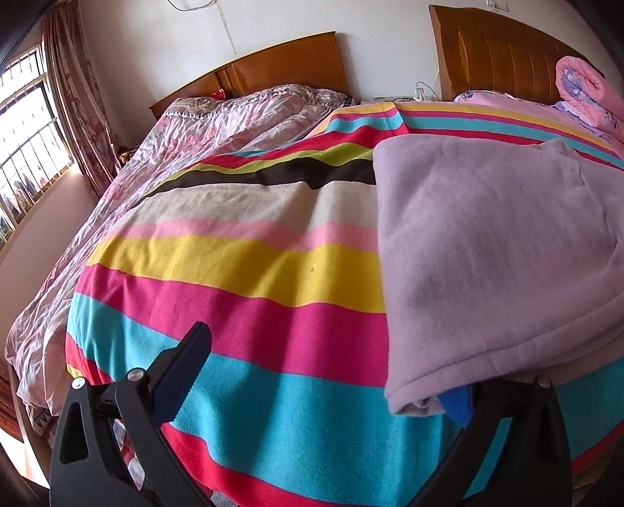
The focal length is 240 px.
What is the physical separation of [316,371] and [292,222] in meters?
0.122

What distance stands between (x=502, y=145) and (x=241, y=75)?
1.627 metres

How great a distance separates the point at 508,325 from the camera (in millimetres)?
66

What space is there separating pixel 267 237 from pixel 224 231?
42mm

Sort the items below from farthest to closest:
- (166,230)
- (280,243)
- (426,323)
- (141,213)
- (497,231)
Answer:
(141,213) → (166,230) → (280,243) → (497,231) → (426,323)

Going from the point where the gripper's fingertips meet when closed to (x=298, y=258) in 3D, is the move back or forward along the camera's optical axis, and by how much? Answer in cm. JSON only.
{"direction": "forward", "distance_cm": 4.5}

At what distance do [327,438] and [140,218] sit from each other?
318mm

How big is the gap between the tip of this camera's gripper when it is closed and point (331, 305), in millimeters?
16

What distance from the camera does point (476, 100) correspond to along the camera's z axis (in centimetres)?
77.0

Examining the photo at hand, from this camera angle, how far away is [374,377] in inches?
4.31

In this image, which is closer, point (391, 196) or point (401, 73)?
point (391, 196)

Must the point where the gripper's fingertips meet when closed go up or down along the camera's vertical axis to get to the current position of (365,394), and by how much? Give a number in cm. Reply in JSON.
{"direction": "down", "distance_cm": 3.4}

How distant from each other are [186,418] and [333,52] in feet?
5.278

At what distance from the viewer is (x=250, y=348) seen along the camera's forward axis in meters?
0.131

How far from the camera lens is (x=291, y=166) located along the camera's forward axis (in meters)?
0.248

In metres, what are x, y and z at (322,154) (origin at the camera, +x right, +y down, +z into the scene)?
(0.013, -0.117, 0.260)

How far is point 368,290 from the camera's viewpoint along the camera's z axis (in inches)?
5.67

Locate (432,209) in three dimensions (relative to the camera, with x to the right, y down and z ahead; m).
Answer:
(0.072, -0.028, 0.128)

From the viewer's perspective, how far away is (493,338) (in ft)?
0.214

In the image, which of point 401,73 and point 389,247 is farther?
point 401,73

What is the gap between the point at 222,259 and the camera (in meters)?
0.174

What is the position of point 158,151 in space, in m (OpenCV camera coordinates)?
(-0.925, -0.635, 1.144)

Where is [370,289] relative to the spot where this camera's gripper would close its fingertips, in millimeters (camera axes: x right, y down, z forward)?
(36, -15, 13)

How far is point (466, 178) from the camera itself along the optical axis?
137 millimetres

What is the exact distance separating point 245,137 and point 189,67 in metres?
1.140

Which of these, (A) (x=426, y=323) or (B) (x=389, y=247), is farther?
(B) (x=389, y=247)

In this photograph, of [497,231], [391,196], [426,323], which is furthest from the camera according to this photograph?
[391,196]
